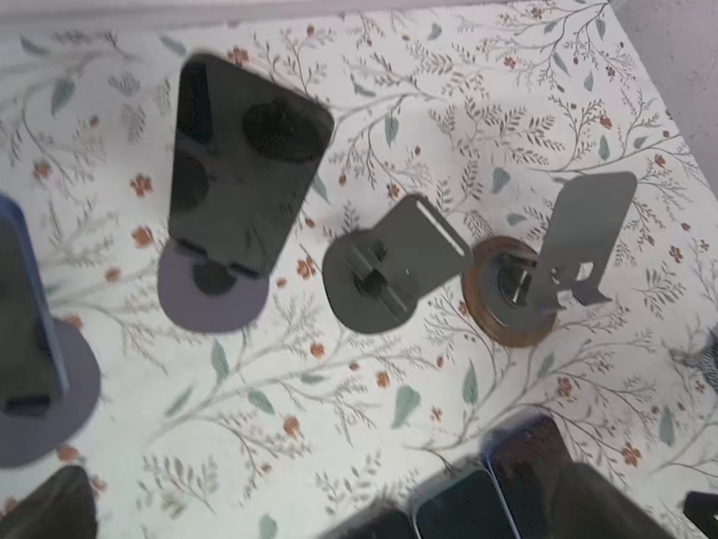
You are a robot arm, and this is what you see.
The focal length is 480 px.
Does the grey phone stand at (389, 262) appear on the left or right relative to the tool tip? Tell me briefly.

For the grey phone stand at (389, 262), it's right.

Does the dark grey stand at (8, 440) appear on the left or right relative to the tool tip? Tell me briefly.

Left.

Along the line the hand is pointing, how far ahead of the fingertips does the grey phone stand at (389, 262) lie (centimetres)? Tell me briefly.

22.9 centimetres along the approach axis.

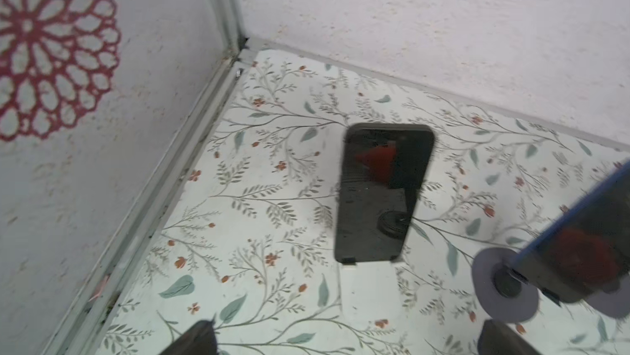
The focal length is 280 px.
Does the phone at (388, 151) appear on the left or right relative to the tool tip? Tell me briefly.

For the phone at (388, 151), it's right.

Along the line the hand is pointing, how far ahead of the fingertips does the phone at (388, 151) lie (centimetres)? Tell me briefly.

13.4 centimetres along the approach axis.

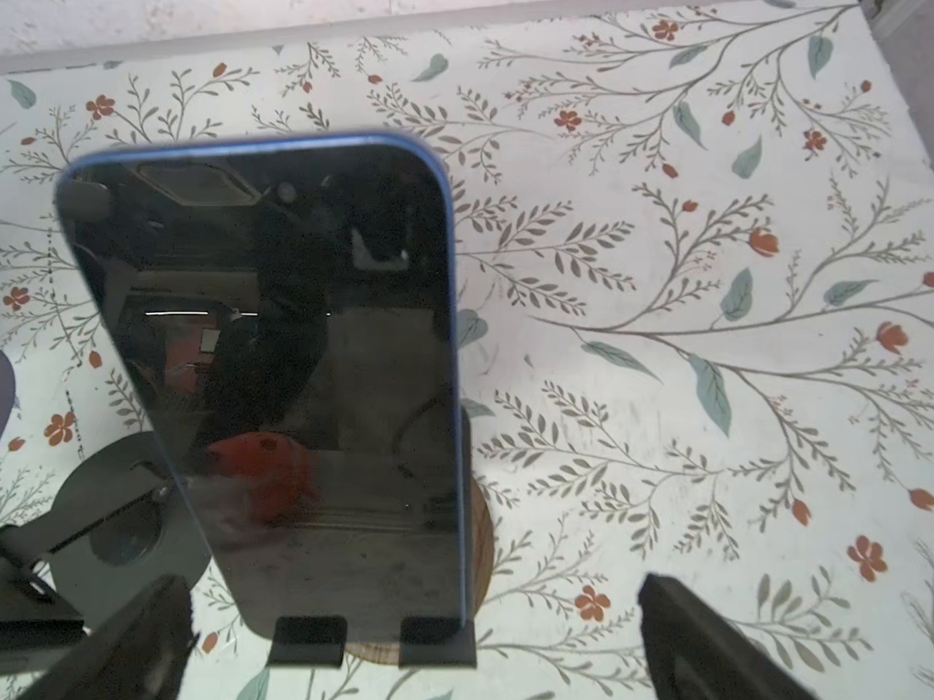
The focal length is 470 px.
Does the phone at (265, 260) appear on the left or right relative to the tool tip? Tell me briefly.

For the phone at (265, 260), it's left.

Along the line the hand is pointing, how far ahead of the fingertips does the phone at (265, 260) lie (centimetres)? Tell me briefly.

2.1 centimetres along the approach axis.

